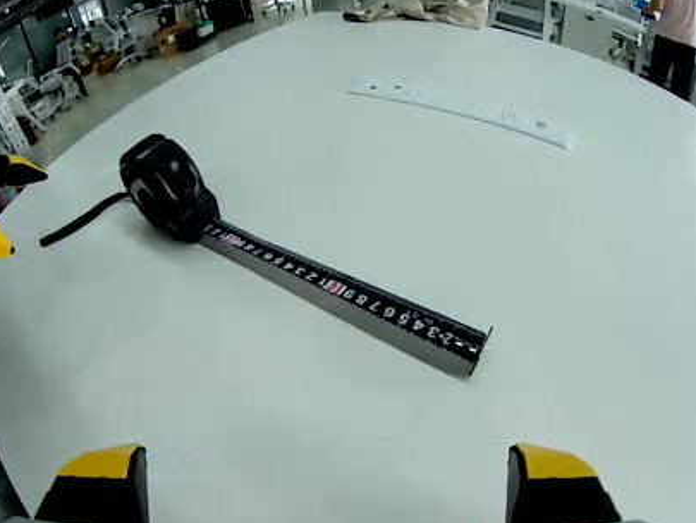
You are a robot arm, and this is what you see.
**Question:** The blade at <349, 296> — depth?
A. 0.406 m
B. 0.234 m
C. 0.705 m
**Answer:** B

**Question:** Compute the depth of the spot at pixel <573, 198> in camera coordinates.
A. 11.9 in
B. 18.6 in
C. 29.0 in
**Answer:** A

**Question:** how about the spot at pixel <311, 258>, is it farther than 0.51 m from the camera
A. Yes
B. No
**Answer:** B

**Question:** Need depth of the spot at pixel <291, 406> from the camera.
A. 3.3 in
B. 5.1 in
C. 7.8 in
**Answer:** C

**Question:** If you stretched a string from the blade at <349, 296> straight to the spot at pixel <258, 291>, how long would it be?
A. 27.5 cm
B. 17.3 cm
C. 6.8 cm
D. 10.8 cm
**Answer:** C

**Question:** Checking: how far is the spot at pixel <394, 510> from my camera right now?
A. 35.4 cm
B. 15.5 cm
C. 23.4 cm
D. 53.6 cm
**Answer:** B

